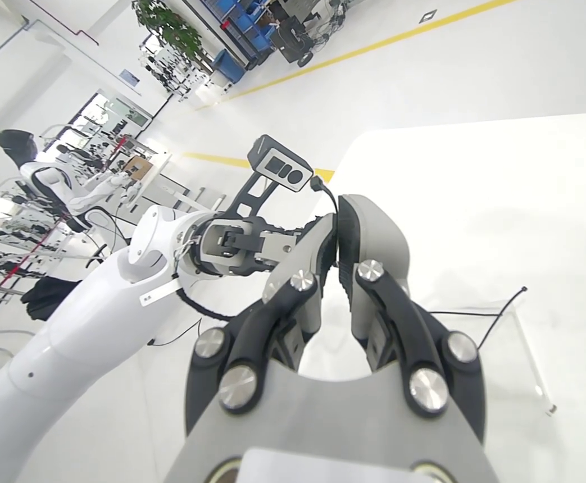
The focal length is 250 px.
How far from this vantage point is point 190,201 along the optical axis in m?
2.791

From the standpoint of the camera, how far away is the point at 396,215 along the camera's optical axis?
43.9cm

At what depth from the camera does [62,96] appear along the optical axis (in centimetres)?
518.0

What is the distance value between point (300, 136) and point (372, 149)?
1.943 meters

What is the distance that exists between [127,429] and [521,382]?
249.9cm

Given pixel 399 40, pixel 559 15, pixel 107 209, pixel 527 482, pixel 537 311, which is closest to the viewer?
pixel 527 482

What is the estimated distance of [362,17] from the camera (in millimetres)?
2625

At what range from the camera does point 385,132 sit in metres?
0.558

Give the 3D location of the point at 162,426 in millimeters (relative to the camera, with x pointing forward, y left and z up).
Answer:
(1844, 757, -1098)

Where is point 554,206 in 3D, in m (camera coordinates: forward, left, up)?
(0.270, -0.342, 0.044)

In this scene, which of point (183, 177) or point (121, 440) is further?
point (183, 177)

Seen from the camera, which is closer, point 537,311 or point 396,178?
point 537,311

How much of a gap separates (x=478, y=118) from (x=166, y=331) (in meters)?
2.694

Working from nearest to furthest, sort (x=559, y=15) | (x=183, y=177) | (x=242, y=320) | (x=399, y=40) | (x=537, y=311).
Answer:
(x=242, y=320) < (x=537, y=311) < (x=559, y=15) < (x=399, y=40) < (x=183, y=177)

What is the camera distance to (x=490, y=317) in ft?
0.928

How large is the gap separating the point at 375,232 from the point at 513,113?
59.08 inches

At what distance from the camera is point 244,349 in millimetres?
72

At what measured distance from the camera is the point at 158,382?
208.8 centimetres

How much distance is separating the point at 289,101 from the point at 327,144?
1.371m

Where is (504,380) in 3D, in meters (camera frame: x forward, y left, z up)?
(0.257, -0.230, -0.150)

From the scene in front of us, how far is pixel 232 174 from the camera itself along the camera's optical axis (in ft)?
9.912

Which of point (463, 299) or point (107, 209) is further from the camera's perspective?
point (107, 209)

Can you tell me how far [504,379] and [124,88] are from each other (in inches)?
293.27
